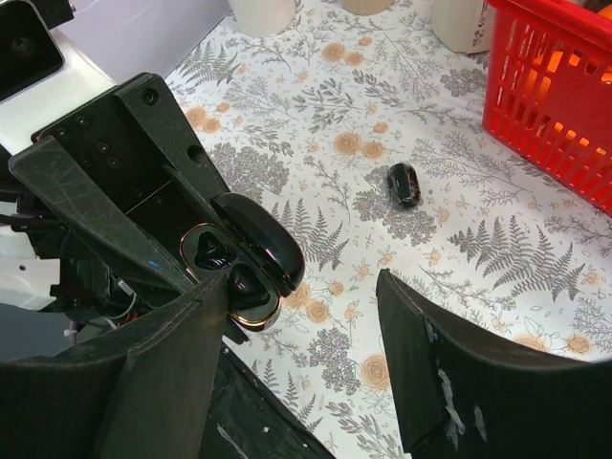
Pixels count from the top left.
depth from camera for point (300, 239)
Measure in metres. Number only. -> 0.537
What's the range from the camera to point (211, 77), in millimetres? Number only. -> 676
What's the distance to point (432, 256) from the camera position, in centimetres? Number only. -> 48.9
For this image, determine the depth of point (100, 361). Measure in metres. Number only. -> 0.061
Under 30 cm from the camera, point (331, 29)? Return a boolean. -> false
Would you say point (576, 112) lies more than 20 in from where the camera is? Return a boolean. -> false
